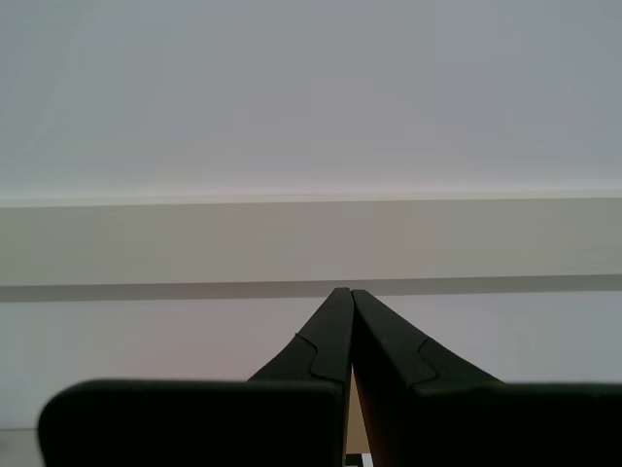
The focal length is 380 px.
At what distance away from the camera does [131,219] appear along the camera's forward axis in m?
0.46

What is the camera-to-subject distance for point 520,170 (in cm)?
45.9

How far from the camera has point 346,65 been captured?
41.8cm

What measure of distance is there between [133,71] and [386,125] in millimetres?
293

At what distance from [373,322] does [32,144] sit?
1.741 feet

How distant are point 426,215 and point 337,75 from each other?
195 mm

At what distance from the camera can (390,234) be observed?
471 millimetres

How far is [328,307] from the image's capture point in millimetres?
89

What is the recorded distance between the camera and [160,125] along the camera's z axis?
0.43 metres

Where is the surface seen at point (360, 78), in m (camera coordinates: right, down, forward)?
(0.048, -0.177, 0.423)

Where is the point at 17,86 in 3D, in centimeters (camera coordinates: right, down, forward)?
(-35.0, -17.5, 43.5)

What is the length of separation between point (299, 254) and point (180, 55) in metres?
0.27

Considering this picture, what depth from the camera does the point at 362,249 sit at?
47.7cm

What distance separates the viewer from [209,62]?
0.41m

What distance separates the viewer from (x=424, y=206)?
457mm

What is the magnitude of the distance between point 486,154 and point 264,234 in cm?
28.7

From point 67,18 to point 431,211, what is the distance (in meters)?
0.47

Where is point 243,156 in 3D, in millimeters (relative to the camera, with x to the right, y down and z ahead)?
(-88, -95, 450)
